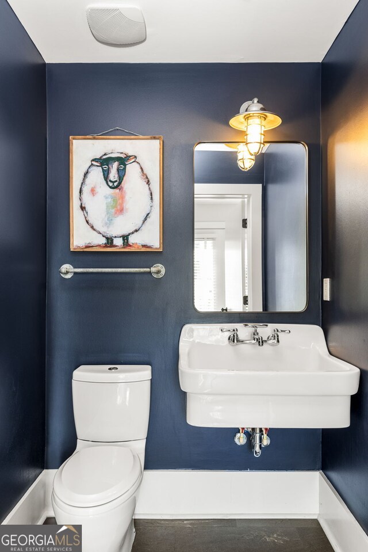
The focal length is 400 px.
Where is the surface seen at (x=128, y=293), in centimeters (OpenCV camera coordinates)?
(-29, 9, 212)

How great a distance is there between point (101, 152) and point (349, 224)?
1.28 metres

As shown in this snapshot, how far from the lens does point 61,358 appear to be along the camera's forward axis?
2127 mm

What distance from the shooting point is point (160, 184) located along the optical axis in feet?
6.93

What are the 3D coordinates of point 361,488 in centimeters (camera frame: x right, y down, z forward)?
(71, 85, 162)

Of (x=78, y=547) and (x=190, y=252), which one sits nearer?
(x=78, y=547)

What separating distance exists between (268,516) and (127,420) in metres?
0.90

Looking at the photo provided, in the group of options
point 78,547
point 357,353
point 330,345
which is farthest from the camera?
point 330,345

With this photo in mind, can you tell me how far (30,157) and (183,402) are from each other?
4.73 feet

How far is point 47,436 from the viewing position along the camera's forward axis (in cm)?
212

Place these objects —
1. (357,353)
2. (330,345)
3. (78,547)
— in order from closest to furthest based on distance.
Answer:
(78,547) → (357,353) → (330,345)

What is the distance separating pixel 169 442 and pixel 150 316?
2.19 feet

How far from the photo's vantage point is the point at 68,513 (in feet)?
4.55

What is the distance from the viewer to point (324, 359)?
196 cm

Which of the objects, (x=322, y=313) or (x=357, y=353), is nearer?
(x=357, y=353)

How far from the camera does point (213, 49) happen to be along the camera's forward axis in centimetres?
200

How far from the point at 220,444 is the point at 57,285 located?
3.92 feet

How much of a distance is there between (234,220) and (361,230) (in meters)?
0.66

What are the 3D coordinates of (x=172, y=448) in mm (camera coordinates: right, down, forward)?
(-59, 903, 2113)

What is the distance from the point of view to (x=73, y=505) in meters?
1.40

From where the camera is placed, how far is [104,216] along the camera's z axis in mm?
2111

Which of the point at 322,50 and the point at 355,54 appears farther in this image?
the point at 322,50

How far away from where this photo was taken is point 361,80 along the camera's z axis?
5.42ft
